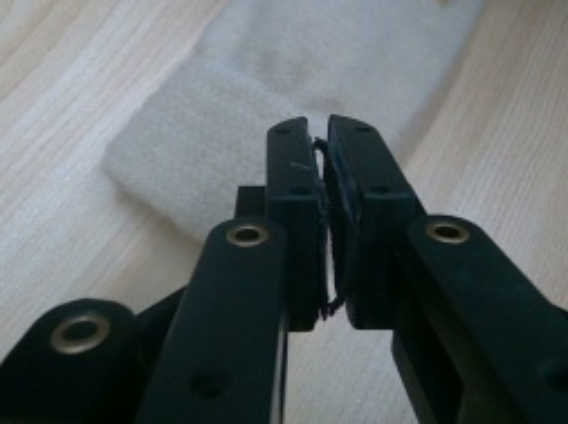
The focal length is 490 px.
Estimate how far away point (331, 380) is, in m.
0.147
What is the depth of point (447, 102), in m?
0.198
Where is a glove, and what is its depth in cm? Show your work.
Location: (335, 39)
Edges: (232, 3), (400, 142)
Size in the image = sqrt((400 - 232)^2 + (142 - 3)^2) = 218 px
True size ≈ 8.1 cm
Depth = focal length * true size / size in the image = 490 * 8.1 / 218 = 18.2 cm
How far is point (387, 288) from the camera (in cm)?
8.4
